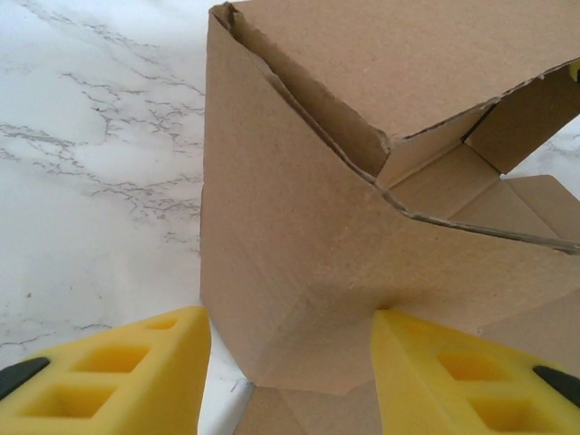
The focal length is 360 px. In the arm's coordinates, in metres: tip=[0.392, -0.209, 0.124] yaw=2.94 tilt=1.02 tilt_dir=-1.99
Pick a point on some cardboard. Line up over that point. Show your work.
Cardboard: at (357, 197)
Spot straight below the gripper: (264, 339)
Gap right in the picture ≈ -0.004 m
Gap up in the picture ≈ 0.014 m
Picture right, in the arm's axes = (cos(yaw), sin(yaw)) = (cos(2.94), sin(2.94)) = (-0.980, 0.200)
Picture up, in the arm's axes = (-sin(yaw), cos(yaw)) = (-0.200, -0.980)
Move = gap right × picture right + gap up × picture up = -0.004 × (-0.980, 0.200) + 0.014 × (-0.200, -0.980) = (0.001, -0.015) m
Target = tip + move = (0.392, -0.209) + (0.001, -0.015) = (0.393, -0.224) m
Length of the move = √(0.001² + (-0.015)²) = 0.015 m
Lined up before the move (within 0.02 m)? 0.015 < 0.02, so yes
